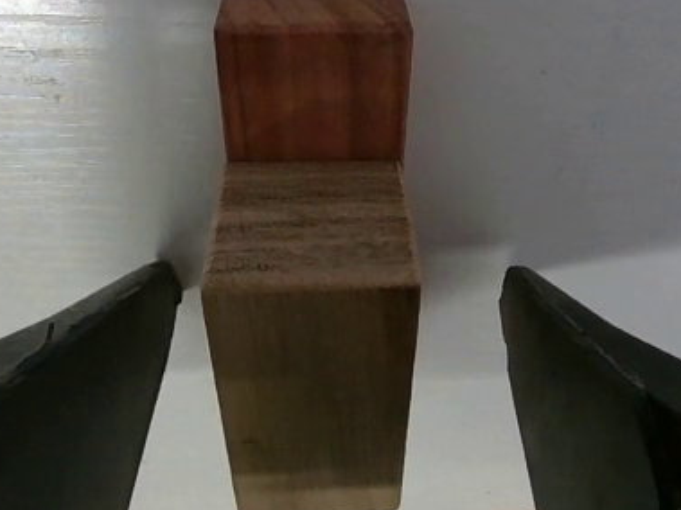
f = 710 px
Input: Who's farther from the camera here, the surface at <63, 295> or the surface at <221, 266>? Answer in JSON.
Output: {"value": "surface at <63, 295>"}
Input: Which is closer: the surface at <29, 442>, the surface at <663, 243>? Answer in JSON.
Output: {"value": "surface at <29, 442>"}
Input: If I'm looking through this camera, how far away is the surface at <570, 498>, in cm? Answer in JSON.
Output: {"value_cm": 10.4}
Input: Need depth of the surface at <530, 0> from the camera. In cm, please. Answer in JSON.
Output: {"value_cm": 11.4}
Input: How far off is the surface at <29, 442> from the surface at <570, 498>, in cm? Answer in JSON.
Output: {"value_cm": 7.4}
